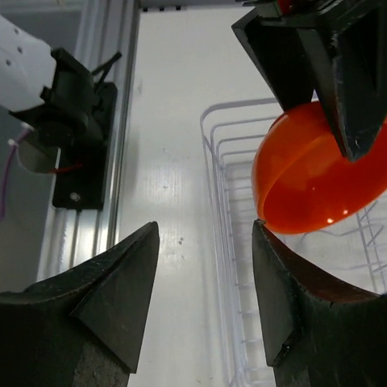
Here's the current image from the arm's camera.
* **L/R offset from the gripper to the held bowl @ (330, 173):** 3.7 in to the right.
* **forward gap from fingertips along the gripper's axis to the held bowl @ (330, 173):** 3.4 in.
